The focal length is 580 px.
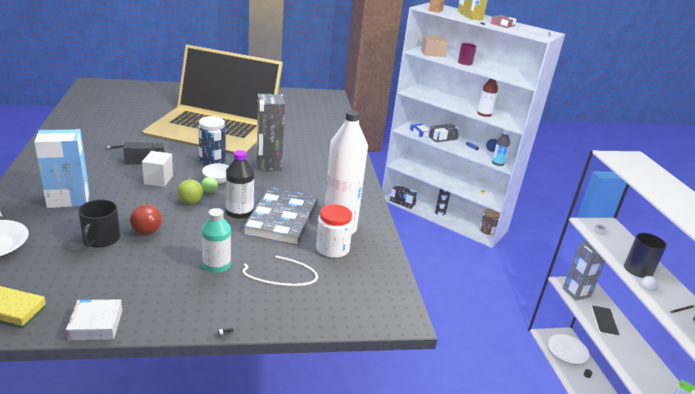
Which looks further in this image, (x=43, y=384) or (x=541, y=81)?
(x=541, y=81)

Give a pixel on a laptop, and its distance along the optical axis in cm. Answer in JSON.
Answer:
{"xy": [219, 96], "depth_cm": 195.8}

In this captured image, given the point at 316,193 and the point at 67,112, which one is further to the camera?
the point at 67,112

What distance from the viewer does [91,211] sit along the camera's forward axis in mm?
1323

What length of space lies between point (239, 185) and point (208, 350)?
45.1 centimetres

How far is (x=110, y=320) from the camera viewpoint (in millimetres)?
1068

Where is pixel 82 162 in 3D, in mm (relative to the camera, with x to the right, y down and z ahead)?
(-644, -83, 1396)

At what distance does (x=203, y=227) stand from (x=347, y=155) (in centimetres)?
35.9

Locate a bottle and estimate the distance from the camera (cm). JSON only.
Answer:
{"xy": [239, 186], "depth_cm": 140.7}

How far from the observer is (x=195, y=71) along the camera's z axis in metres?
1.964

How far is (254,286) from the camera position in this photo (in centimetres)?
123.4

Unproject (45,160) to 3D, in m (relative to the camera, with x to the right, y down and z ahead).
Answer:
(-0.707, -0.085, 1.347)

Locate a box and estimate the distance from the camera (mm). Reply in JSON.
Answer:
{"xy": [136, 152], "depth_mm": 1618}

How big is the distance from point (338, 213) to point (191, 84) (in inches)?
36.51

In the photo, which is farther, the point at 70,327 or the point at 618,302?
the point at 618,302

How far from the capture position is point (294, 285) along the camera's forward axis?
1.246 metres

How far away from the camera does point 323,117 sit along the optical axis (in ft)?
6.789

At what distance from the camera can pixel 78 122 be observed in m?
1.832

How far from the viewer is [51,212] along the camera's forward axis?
4.577 ft

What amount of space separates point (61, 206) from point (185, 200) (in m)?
0.298
